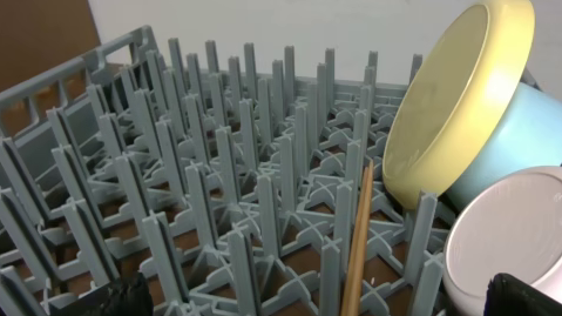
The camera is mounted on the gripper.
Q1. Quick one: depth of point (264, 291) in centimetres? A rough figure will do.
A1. 28 centimetres

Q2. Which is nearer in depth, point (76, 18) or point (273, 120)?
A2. point (273, 120)

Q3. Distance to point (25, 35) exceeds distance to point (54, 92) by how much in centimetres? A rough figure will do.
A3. 14 centimetres

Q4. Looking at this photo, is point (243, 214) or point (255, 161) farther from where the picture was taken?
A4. point (255, 161)

